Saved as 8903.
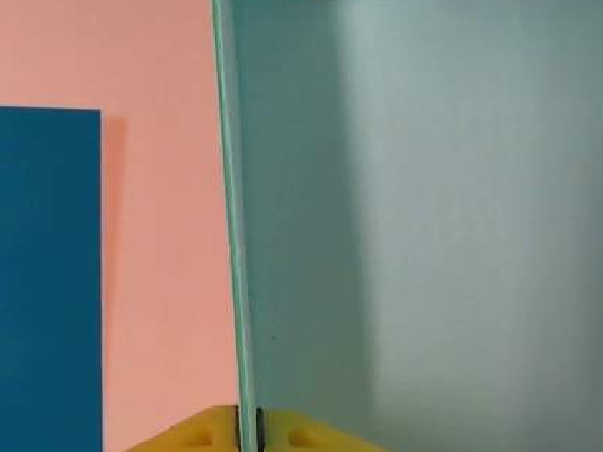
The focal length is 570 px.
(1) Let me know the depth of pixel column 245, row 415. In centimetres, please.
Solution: 8.2 cm
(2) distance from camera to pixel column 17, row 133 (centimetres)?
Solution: 33.8 cm
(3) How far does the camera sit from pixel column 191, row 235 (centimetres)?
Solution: 37.1 cm
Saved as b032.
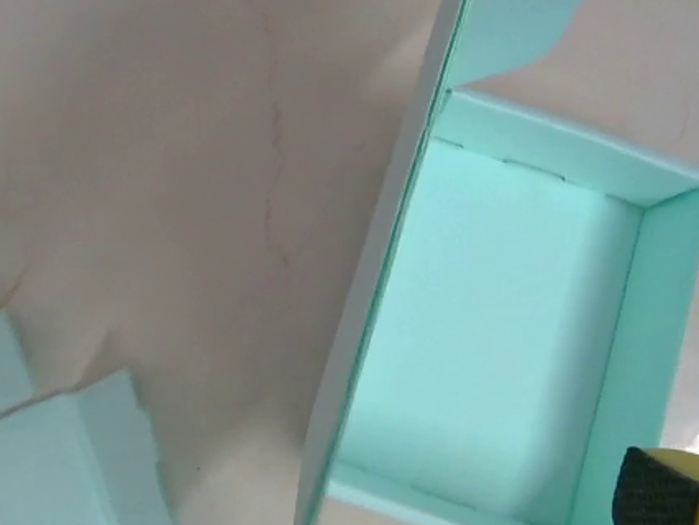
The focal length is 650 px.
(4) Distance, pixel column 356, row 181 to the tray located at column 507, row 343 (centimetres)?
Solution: 9.1 cm
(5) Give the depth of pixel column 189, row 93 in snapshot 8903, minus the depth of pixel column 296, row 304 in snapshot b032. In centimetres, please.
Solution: 10.5 cm
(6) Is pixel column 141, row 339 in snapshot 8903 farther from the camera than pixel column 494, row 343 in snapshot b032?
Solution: yes
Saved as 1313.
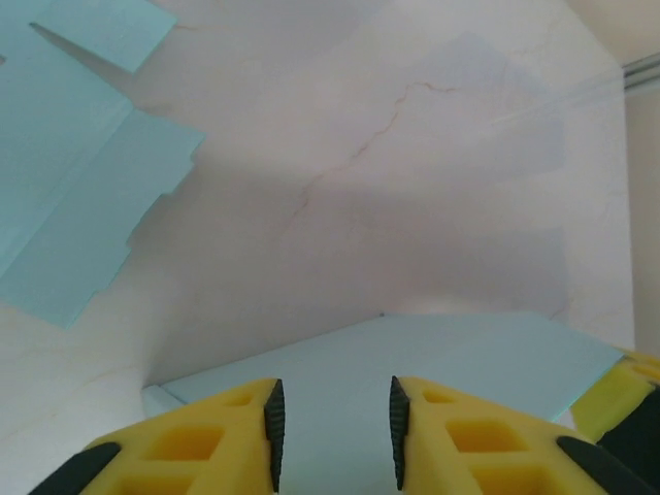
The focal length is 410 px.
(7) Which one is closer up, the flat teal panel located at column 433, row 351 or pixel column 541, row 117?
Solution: the flat teal panel located at column 433, row 351
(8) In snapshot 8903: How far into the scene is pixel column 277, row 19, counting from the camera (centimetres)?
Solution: 12.0 cm
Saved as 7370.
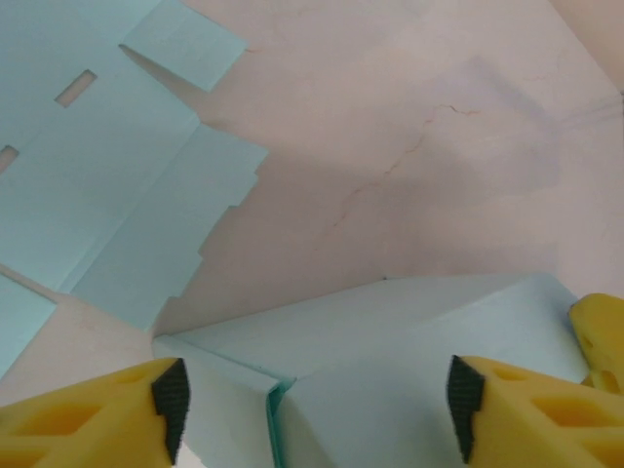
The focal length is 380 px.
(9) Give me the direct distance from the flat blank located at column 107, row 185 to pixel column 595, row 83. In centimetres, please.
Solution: 66.0 cm
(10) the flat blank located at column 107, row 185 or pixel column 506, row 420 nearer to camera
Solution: pixel column 506, row 420
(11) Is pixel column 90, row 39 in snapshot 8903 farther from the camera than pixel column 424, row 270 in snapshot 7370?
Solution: yes
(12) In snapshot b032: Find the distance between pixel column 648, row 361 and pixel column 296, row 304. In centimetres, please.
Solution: 13.5 cm
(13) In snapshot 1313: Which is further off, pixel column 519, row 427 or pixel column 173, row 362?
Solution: pixel column 173, row 362
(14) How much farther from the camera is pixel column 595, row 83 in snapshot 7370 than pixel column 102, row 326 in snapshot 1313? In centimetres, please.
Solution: 37.9 cm
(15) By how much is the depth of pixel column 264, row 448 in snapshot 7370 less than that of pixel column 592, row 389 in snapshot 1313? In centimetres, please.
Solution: 5.4 cm
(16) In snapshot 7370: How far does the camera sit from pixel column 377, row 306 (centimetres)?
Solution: 17.4 cm
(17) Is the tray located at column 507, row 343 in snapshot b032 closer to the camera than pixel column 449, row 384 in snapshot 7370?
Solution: no
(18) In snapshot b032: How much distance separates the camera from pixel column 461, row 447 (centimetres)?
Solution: 26.2 cm
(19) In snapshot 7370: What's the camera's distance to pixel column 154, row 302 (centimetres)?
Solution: 14.4 cm
